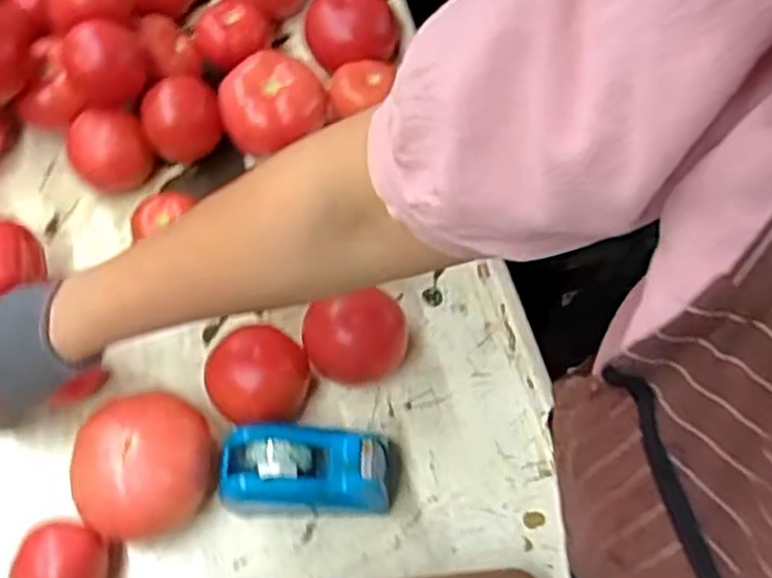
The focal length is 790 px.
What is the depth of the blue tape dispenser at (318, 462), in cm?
53.2
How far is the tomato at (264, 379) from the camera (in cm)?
56.2
